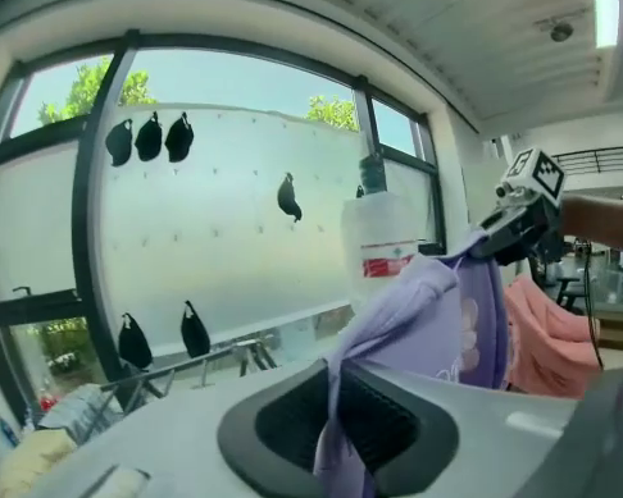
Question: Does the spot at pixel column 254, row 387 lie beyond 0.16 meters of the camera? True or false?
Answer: False

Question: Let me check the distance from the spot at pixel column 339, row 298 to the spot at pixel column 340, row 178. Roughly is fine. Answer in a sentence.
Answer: The distance from the spot at pixel column 339, row 298 to the spot at pixel column 340, row 178 is 0.8 meters.

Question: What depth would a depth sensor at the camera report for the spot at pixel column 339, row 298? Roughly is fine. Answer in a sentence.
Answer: The spot at pixel column 339, row 298 lies at roughly 1.2 meters from the camera.

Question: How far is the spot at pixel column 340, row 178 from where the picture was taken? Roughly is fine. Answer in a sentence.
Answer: The picture puts the spot at pixel column 340, row 178 at a depth of 1.3 meters.

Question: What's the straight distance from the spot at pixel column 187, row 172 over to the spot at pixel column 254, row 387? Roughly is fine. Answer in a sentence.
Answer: distance from the spot at pixel column 187, row 172 to the spot at pixel column 254, row 387 is roughly 1.1 meters

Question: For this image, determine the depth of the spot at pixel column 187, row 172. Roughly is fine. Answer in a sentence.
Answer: The depth of the spot at pixel column 187, row 172 is 0.9 meters.

